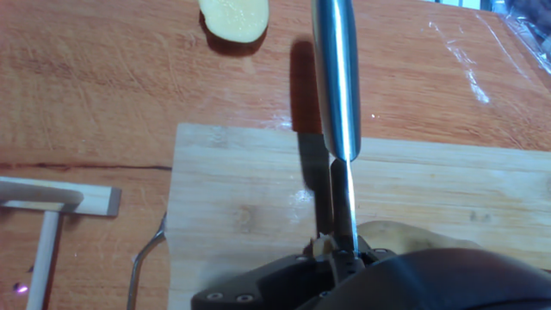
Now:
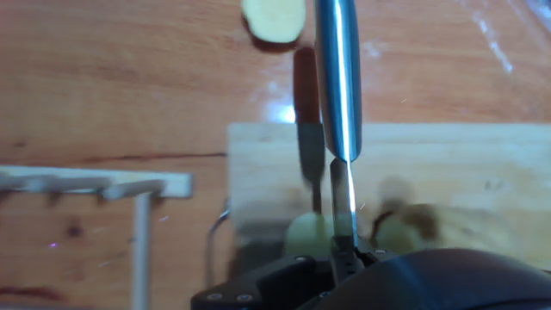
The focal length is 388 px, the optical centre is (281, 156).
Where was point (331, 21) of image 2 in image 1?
moved
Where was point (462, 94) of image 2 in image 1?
[438, 113]
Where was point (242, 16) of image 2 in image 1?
[199, 14]
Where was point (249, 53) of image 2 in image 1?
[203, 55]
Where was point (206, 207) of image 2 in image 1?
[135, 229]
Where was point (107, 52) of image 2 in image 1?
[37, 43]
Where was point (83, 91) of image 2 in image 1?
[2, 85]
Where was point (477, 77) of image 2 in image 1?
[454, 96]
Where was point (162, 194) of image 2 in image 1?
[77, 209]
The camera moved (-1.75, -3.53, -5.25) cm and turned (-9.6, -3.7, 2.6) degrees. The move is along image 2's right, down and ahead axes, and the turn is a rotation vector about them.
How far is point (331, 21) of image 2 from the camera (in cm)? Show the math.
Match in image 1: it moved, so can't triangulate
Depth ≈ 19.0 cm
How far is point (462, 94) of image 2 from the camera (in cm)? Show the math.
Match in image 1: (438, 113)
Lens distortion: small
With the camera's turn undone = (438, 113) rotated by (9.6, 3.7, -2.6) degrees = (471, 35)
Parallax in y = 35 − 94 = -59 px
Pixels from centre = 35 − 156 = -121 px
Depth = (focal length × move down − pixels from centre × move ahead) ÷ parallax = (388 × (-3.53) − (-121) × (-5.25)) ÷ (-59) = (-1369.64 − 635.25) ÷ (-59) = -2004.89 ÷ (-59) = 34.0 cm
